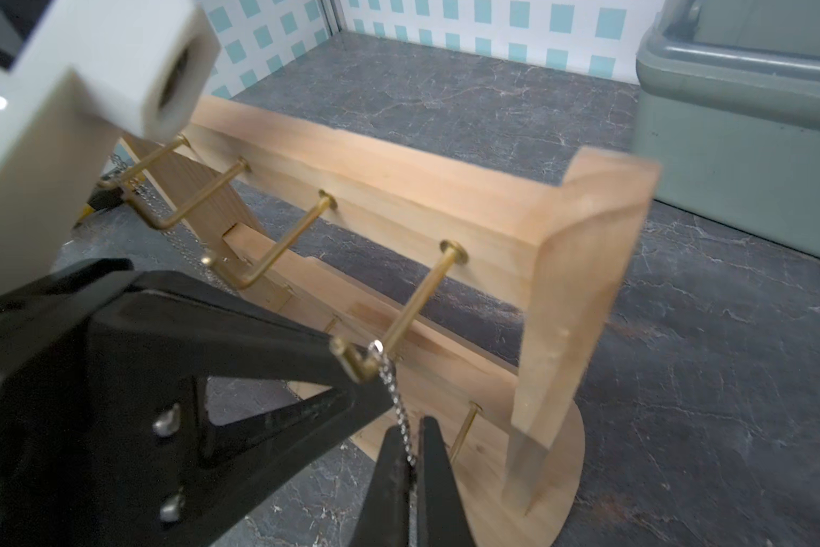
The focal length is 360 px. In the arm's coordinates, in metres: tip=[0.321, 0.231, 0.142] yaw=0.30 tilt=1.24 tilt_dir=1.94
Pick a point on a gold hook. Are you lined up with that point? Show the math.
Gold hook: at (420, 297)
Going straight down, the gripper lands at: (456, 541)
Gap right in the image ≈ 0.010 m (measured in the arm's xy plane; from this camera angle, the point appears left of the landing spot)
Gap up in the image ≈ 0.014 m
Image right, in the arm's axes = (cos(yaw), sin(yaw)) = (cos(0.30), sin(0.30)) = (0.955, 0.296)
Image up, in the arm's axes = (-sin(yaw), cos(yaw)) = (-0.296, 0.955)
Move = gap right · image right + gap up · image up = 0.010 · (0.955, 0.296) + 0.014 · (-0.296, 0.955) = (0.005, 0.016) m
Target = tip + move = (0.321, 0.231) + (0.005, 0.016) = (0.326, 0.247) m
Length of the move = √(0.005² + 0.016²) = 0.017 m
Lined up (within 0.02 m)? 0.017 < 0.02, so yes
